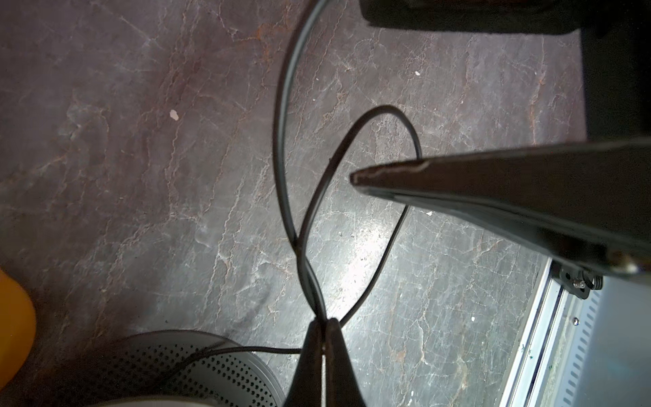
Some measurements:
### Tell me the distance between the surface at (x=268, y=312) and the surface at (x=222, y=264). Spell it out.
five centimetres

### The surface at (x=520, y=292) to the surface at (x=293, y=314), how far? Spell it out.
twenty-nine centimetres

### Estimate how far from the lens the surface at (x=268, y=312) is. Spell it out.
nineteen centimetres

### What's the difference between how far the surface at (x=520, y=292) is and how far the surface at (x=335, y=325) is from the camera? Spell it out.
twenty centimetres

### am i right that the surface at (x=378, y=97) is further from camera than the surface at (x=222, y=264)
yes

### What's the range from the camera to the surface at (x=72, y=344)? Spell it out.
fifteen centimetres

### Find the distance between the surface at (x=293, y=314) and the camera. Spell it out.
twenty centimetres

